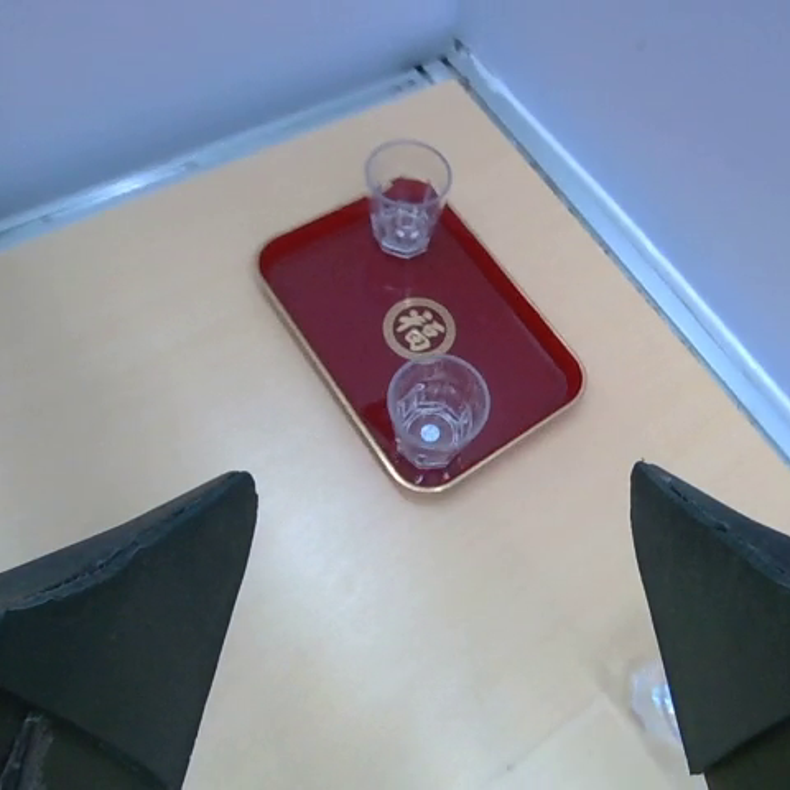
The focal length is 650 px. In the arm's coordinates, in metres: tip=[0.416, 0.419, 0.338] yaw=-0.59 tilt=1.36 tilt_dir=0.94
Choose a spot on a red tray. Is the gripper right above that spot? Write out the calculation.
Red tray: at (341, 295)
Going straight down, the gripper lands at: (380, 645)
Gap right in the picture ≈ -0.043 m
Gap up in the picture ≈ 0.254 m
Picture right, in the arm's axes = (cos(yaw), sin(yaw)) = (cos(-0.59), sin(-0.59)) = (0.831, -0.556)
Picture up, in the arm's axes = (-sin(yaw), cos(yaw)) = (0.556, 0.831)
Move = gap right × picture right + gap up × picture up = -0.043 × (0.831, -0.556) + 0.254 × (0.556, 0.831) = (0.105, 0.235) m
Goal = tip + move = (0.416, 0.419) + (0.105, 0.235) = (0.521, 0.654) m
Distance to move = √(0.105² + 0.235²) = 0.257 m
Lined up (within 0.02 m)? 0.257 ≥ 0.02, so no
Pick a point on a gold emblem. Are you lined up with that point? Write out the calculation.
Gold emblem: at (418, 325)
Going straight down, the gripper lands at: (380, 645)
Gap right in the picture ≈ 0.017 m
Gap up in the picture ≈ 0.233 m
Picture right, in the arm's axes = (cos(yaw), sin(yaw)) = (cos(-0.59), sin(-0.59)) = (0.831, -0.556)
Picture up, in the arm's axes = (-sin(yaw), cos(yaw)) = (0.556, 0.831)
Move = gap right × picture right + gap up × picture up = 0.017 × (0.831, -0.556) + 0.233 × (0.556, 0.831) = (0.144, 0.184) m
Goal = tip + move = (0.416, 0.419) + (0.144, 0.184) = (0.560, 0.603) m
Distance to move = √(0.144² + 0.184²) = 0.234 m
Lined up (within 0.02 m)? 0.234 ≥ 0.02, so no
